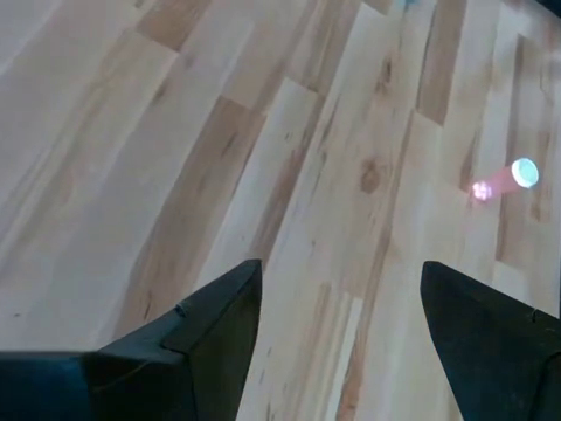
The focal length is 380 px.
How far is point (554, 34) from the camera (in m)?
0.545
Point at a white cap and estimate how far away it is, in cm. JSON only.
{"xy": [526, 174], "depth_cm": 34.5}
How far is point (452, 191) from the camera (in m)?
0.386
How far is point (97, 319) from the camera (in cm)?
24.1
